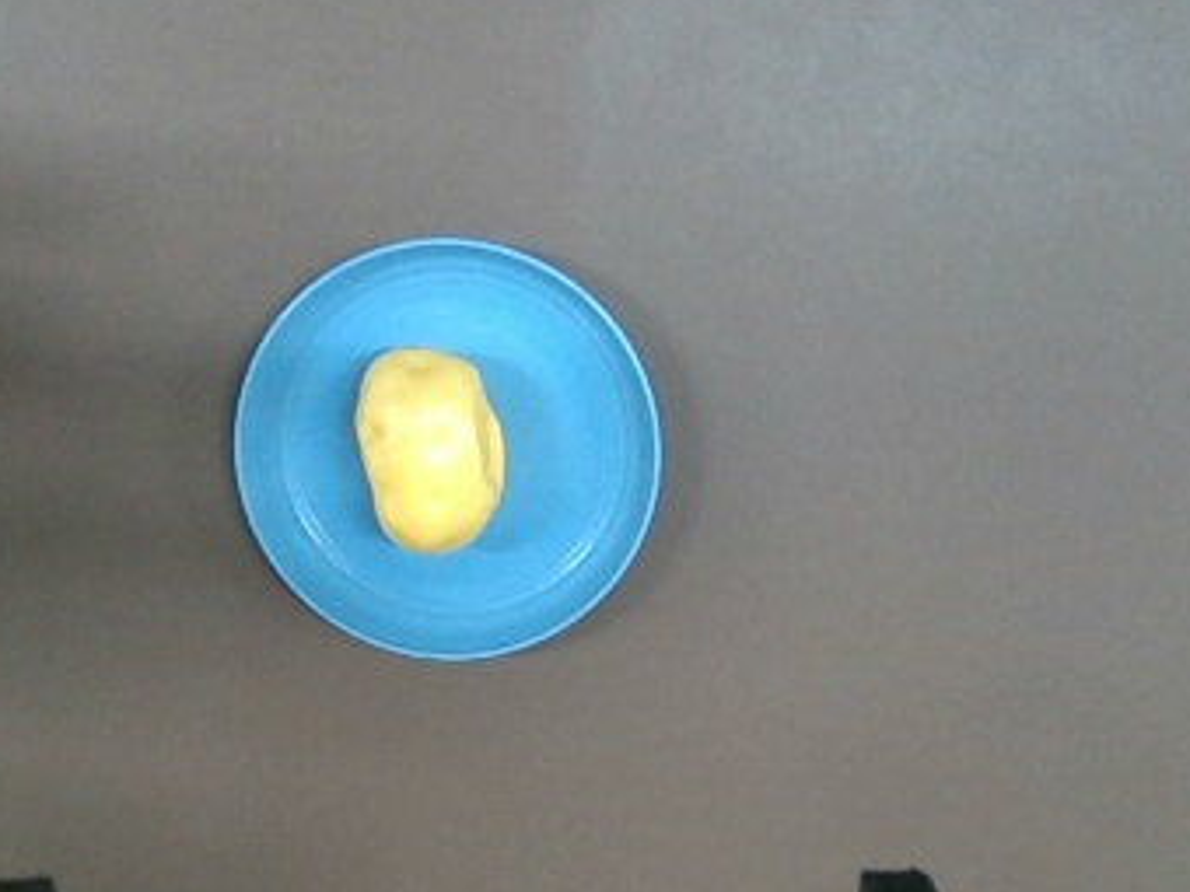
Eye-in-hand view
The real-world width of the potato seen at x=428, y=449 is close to 0.064 m.
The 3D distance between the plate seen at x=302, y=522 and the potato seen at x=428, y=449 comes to 0.092 m.
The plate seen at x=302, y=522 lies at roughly 0.649 m from the camera.
